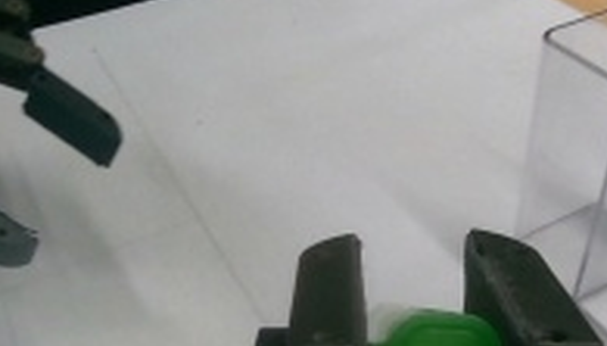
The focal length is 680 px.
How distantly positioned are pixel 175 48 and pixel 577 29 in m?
0.29

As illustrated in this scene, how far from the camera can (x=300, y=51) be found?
17.58 inches

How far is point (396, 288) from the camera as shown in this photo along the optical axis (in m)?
0.28

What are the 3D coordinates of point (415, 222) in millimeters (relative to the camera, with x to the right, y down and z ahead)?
(53, 23, 313)

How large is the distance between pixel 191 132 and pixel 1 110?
0.12 m

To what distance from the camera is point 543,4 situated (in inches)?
18.58

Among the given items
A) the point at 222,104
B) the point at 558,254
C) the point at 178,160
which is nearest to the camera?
the point at 558,254

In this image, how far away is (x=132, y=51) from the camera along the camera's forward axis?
1.517ft

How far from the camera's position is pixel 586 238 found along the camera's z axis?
24.5cm

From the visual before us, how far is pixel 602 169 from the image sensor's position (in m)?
0.23

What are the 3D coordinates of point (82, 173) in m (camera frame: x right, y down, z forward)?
(-0.114, 0.001, 0.365)

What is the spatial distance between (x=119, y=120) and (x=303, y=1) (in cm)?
17.1

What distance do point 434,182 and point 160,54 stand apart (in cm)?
21.4

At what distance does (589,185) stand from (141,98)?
272mm

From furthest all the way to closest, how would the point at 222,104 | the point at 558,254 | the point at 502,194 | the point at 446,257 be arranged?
the point at 222,104, the point at 502,194, the point at 446,257, the point at 558,254

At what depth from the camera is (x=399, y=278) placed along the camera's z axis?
28.5 cm

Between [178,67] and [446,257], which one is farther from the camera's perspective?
[178,67]

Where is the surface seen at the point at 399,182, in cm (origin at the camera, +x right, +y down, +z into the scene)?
(4.9, 0.5, 33.7)

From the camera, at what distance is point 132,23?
0.49 m

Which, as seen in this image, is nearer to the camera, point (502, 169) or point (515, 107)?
point (502, 169)

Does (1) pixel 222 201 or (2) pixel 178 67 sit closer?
(1) pixel 222 201

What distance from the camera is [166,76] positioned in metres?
0.44

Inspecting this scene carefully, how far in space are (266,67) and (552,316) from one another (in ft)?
1.21
